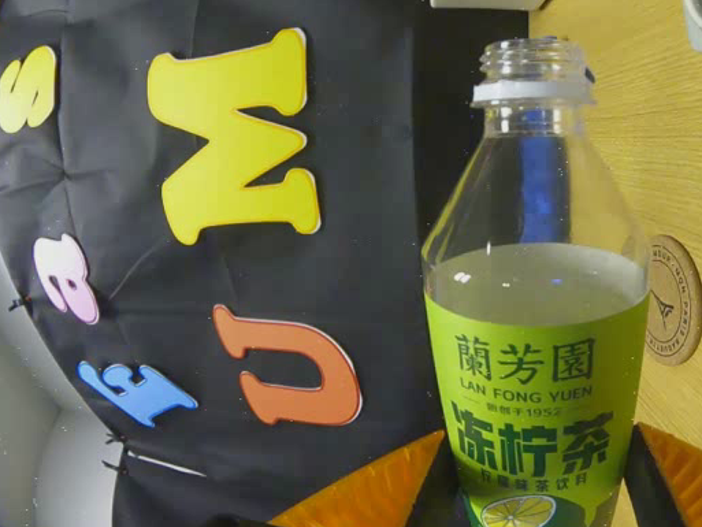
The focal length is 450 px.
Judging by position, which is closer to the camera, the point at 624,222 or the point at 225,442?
the point at 624,222

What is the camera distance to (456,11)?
1.241ft

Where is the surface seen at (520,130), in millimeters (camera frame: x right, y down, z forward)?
(37, -35, 90)

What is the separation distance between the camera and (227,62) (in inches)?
17.92

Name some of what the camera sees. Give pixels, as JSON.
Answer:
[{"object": "water bottle", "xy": [535, 329]}]

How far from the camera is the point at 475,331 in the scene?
3.47 inches

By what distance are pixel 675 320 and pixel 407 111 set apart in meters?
0.35

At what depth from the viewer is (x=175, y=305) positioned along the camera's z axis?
25.13 inches

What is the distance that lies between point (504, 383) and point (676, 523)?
0.06 meters

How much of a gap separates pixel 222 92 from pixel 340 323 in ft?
1.17

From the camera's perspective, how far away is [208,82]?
47.2 cm

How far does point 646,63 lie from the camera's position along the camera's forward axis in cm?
22.9

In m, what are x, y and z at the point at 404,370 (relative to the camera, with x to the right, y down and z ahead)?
(0.065, 0.162, 0.565)

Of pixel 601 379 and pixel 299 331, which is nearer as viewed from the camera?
pixel 601 379

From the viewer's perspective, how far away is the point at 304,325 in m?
0.58

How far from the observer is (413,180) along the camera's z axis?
0.47 meters

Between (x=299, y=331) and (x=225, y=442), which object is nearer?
(x=299, y=331)

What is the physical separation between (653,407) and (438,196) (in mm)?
331
